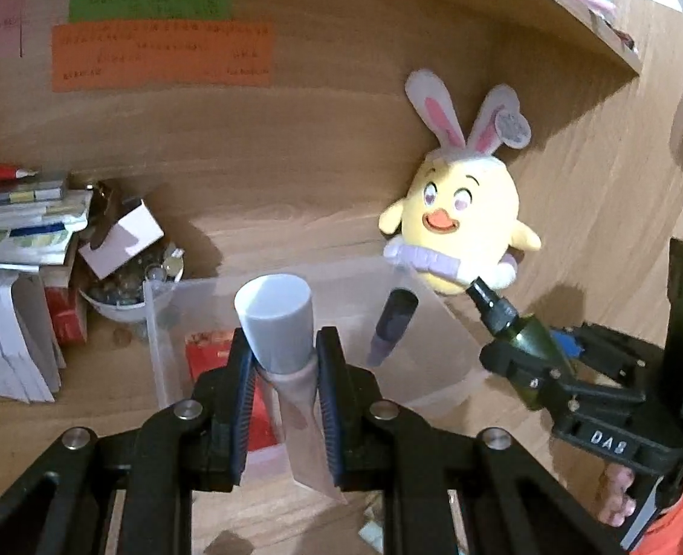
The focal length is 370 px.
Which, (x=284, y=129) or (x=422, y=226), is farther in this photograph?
(x=422, y=226)

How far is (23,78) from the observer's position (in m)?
0.192

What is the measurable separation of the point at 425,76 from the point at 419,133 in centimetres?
8.9

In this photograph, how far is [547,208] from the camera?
1.386ft

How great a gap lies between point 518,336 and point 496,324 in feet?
0.057

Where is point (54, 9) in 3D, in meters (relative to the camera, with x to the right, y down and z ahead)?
(-0.225, -0.216, 0.172)

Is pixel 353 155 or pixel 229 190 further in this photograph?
pixel 353 155

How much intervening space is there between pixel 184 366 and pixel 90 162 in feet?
0.689

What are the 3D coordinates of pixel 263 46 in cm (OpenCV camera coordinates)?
(-6.8, -21.7, 29.6)

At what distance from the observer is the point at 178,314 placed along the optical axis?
301 mm

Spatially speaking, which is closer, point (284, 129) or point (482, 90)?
point (284, 129)

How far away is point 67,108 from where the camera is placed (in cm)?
23.5

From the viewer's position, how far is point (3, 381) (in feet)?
0.648

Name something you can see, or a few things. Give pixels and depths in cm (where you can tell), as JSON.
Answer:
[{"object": "grey cap", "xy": [277, 333], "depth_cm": 10.0}, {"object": "clear plastic bin", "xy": [167, 333]}]

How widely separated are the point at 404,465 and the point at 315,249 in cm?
43.9

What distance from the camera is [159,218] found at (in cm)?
35.4

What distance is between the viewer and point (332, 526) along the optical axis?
0.768ft

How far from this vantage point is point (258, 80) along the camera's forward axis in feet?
1.038
